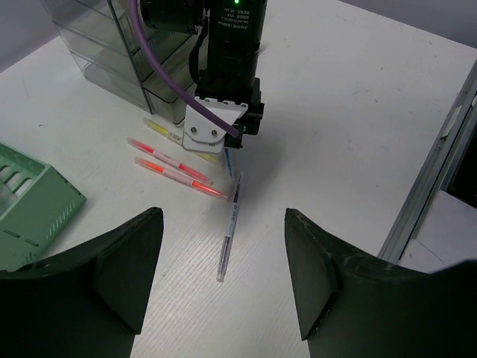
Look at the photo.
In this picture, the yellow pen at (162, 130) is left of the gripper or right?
left
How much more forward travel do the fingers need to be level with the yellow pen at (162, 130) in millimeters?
270
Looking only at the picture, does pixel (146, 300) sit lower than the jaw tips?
yes
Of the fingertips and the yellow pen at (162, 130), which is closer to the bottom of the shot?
the fingertips
